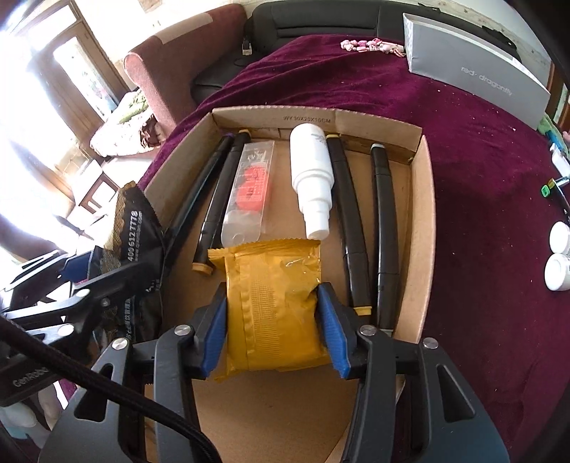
**Question:** Pixel <394, 239> — depth? Use centimeters. Just the number.
**Answer:** 12.0

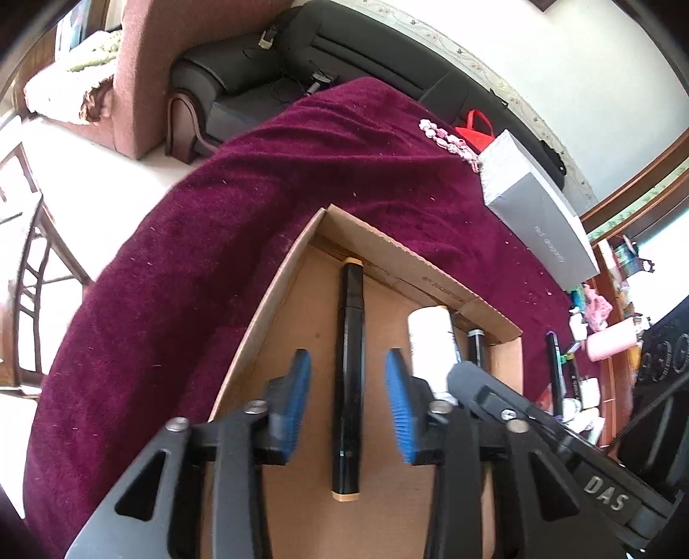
**Question:** Pixel <379, 364> — depth? Use centimeters. Just the number.
**Answer:** 15.8

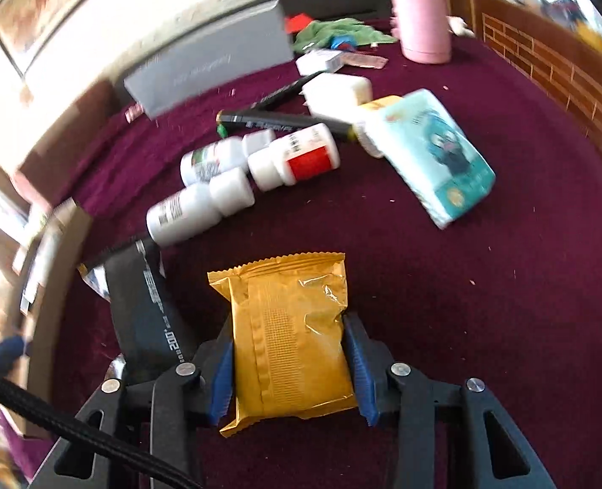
**Question:** Pixel <443, 129> — depth? Use centimeters. Just the number.
**Answer:** 12.5

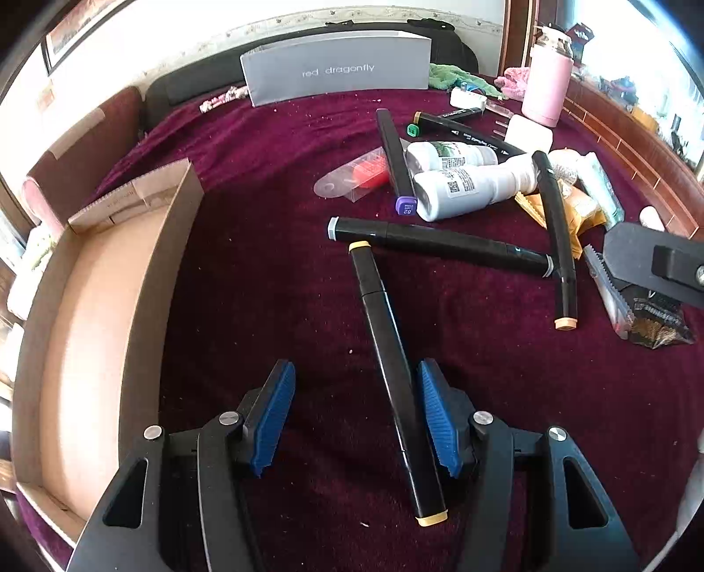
**Question:** Pixel <437, 333> — depth? Use centimeters. Just the number.
**Answer:** 13.0

